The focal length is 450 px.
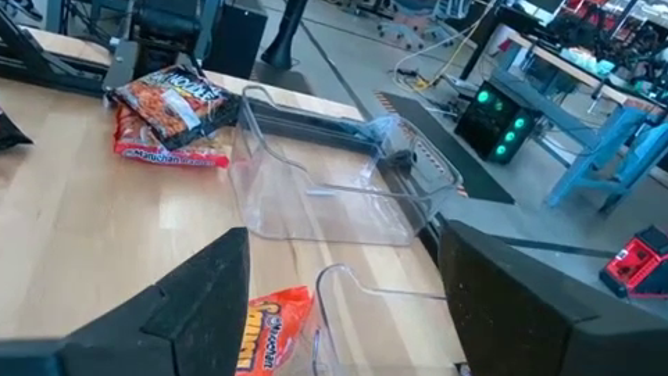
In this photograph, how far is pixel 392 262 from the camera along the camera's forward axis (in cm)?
54.0

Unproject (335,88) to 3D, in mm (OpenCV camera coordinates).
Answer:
(4, -752, 3365)

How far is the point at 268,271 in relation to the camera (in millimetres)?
447

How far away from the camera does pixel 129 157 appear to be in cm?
50.5

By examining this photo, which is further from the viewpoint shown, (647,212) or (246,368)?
(647,212)

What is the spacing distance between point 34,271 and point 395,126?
54.9 centimetres

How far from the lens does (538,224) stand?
286.9cm

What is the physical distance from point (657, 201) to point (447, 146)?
7.197 feet

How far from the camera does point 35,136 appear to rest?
470 millimetres

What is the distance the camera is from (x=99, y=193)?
1.442ft

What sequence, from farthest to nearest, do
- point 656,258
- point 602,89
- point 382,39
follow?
1. point 382,39
2. point 602,89
3. point 656,258

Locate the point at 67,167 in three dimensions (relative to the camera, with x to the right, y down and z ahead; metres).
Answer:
(-0.284, -0.022, 0.451)

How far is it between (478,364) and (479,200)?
9.451 feet

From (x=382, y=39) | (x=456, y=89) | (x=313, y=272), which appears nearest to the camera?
(x=313, y=272)

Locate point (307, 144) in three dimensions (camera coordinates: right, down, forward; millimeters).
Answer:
(-43, -68, 707)

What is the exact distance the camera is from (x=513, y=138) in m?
3.396

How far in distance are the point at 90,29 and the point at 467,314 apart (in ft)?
8.823

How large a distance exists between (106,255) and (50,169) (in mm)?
135

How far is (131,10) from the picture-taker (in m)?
0.551

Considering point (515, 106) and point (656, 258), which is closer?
point (656, 258)

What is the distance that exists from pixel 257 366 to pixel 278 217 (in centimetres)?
23.6

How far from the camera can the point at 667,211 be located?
4093 millimetres

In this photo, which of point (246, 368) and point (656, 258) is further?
point (656, 258)
